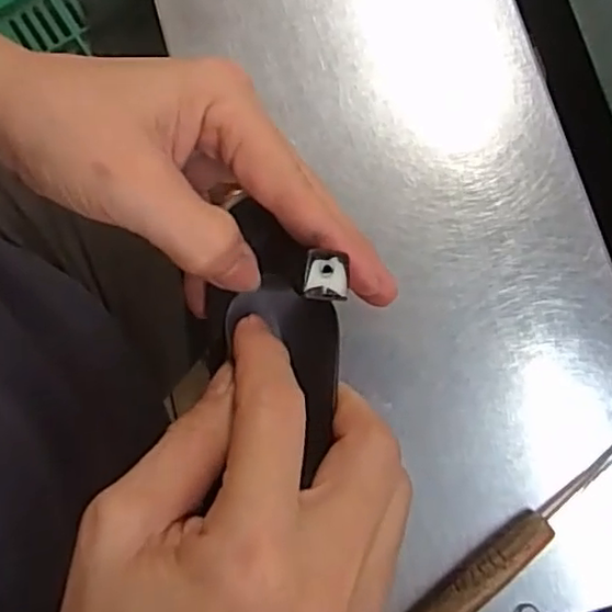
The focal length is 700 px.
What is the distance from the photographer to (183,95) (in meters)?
0.22

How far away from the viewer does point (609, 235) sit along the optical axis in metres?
0.36

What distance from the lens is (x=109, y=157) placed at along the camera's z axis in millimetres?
217

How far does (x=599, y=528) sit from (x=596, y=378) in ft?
0.23

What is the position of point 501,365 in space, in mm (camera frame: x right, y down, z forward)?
(102, 27, 356)

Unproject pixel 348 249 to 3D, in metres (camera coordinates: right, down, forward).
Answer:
(0.015, -0.021, 0.234)

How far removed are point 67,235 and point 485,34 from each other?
0.933ft

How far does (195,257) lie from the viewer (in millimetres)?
225

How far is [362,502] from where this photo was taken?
21.2cm

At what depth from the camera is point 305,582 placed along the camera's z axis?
0.19 metres

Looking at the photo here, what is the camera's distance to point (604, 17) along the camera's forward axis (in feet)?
1.27

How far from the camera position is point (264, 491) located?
19.7cm

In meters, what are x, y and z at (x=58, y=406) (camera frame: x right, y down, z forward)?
(-0.105, 0.039, 0.323)

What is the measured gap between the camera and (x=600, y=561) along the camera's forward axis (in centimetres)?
35.1
